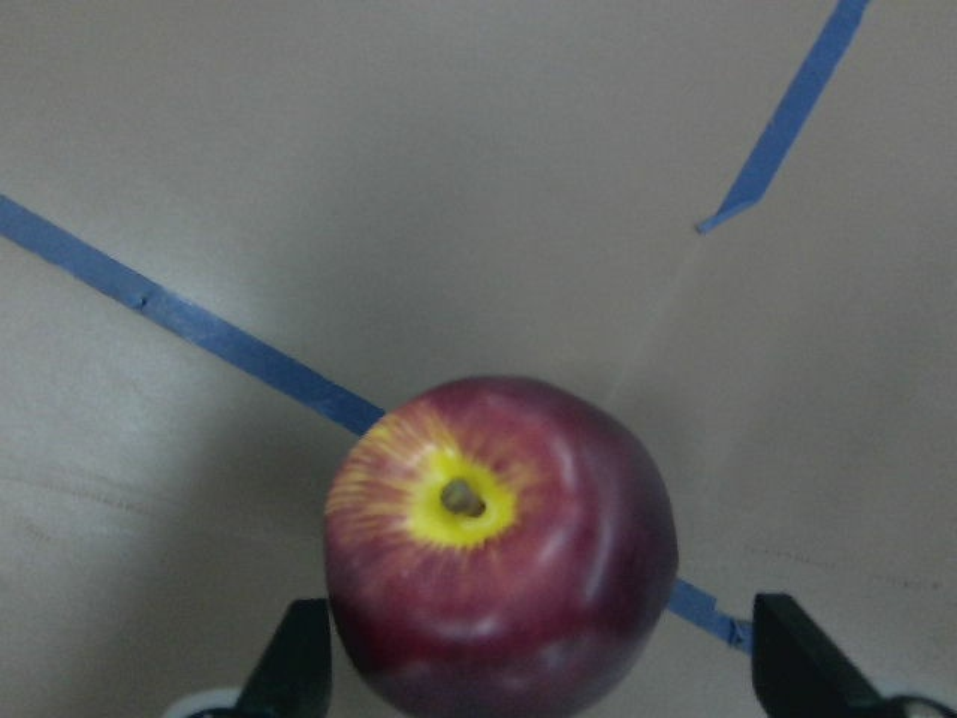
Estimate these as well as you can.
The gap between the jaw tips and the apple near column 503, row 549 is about 2.9 cm.
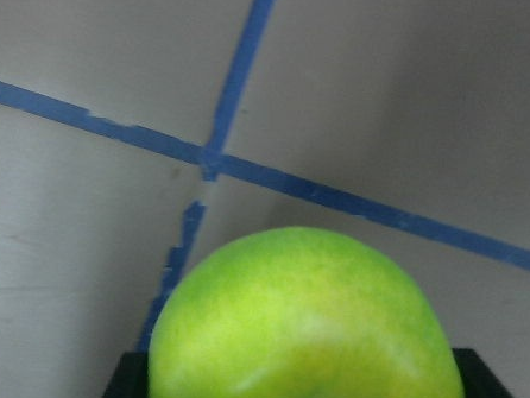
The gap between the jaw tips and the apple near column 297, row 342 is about 5.1 cm.
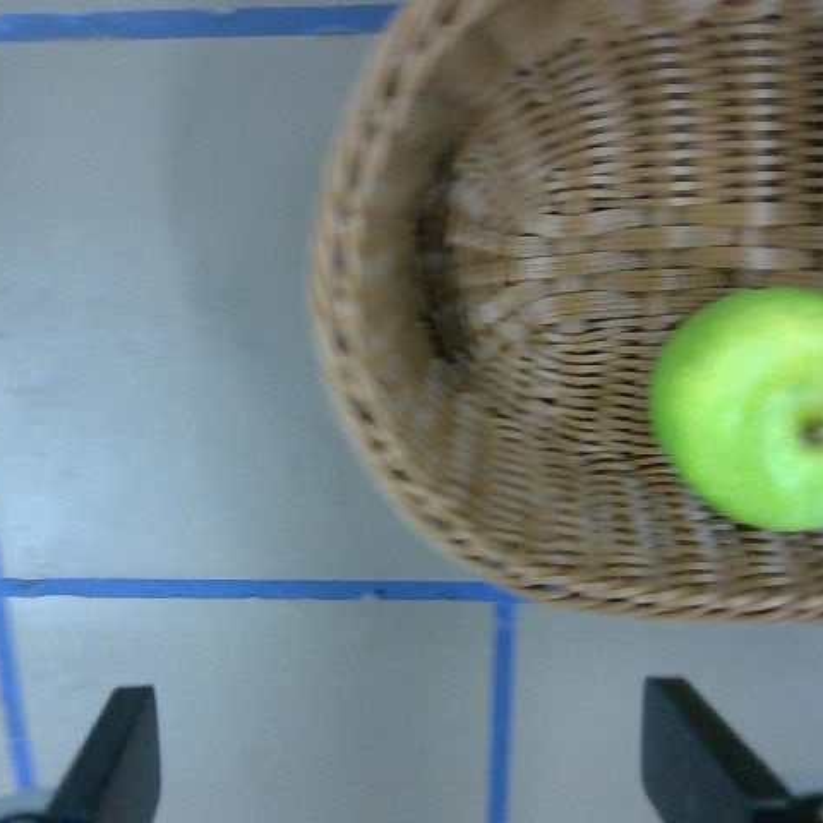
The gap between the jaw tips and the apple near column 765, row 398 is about 18.1 cm.
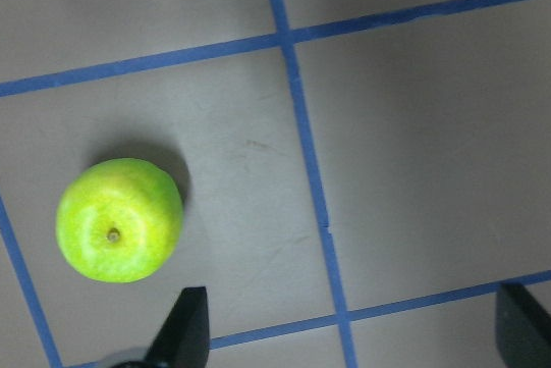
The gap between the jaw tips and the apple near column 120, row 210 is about 19.1 cm.
